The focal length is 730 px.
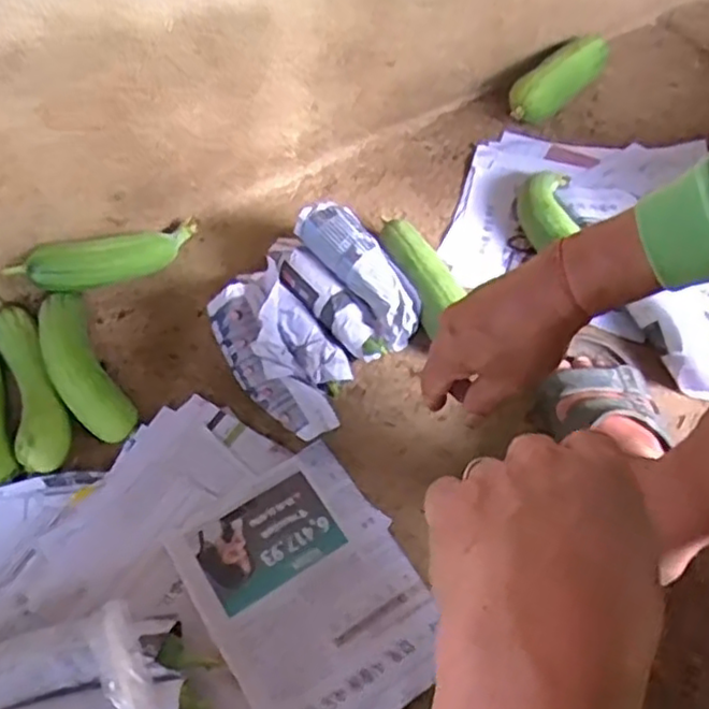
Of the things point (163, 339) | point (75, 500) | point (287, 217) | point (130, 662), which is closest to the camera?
point (130, 662)

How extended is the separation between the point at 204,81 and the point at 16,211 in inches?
10.30

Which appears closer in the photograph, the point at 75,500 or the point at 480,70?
the point at 75,500

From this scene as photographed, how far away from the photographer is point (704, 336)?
87.8 centimetres

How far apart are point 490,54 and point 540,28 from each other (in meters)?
0.09

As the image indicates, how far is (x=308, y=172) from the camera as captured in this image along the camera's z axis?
3.313 feet

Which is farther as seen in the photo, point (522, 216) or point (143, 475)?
point (522, 216)

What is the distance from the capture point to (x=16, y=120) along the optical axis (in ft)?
2.45

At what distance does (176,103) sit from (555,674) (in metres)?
0.78

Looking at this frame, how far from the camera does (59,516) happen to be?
782mm

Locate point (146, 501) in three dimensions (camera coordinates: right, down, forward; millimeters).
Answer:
(-222, 157, 779)

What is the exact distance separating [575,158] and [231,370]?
568 millimetres

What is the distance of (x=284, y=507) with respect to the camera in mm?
779

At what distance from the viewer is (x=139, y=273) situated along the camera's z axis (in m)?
0.90

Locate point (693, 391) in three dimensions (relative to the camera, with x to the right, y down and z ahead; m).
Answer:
(0.371, 0.041, 0.798)

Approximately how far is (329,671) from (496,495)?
0.50 meters

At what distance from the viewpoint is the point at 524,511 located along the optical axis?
261mm

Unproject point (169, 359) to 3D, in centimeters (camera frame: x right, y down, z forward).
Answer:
(-22.3, 0.6, 87.9)

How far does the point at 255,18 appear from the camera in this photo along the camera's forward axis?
0.80 meters

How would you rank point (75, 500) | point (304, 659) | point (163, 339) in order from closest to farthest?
1. point (304, 659)
2. point (75, 500)
3. point (163, 339)

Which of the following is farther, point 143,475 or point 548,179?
point 548,179

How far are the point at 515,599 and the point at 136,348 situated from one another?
0.73 metres

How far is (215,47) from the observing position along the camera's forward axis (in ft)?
2.65
